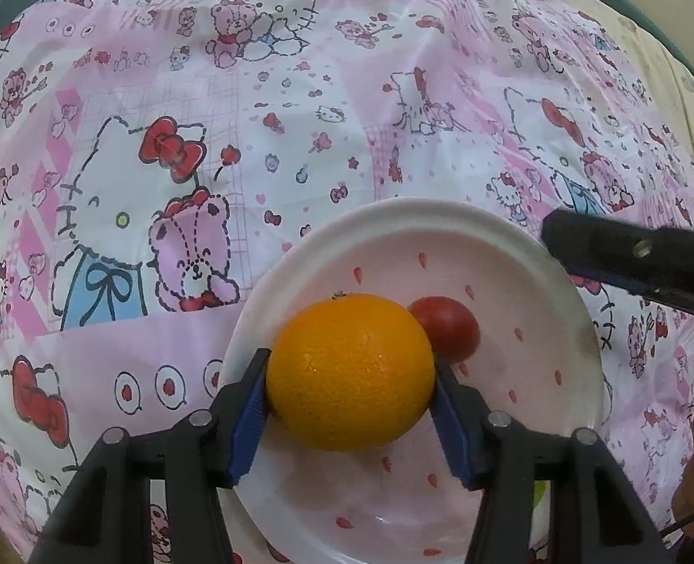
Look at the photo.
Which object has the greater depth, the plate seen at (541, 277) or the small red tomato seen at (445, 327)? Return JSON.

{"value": "plate"}

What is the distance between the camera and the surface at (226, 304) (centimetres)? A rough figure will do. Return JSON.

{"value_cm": 13}

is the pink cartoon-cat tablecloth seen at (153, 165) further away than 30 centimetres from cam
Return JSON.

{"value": false}

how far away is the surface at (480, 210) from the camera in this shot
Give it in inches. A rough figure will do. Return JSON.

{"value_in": 6}

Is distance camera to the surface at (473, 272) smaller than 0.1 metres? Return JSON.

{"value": false}

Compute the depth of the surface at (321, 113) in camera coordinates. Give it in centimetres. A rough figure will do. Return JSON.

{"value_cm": 17}

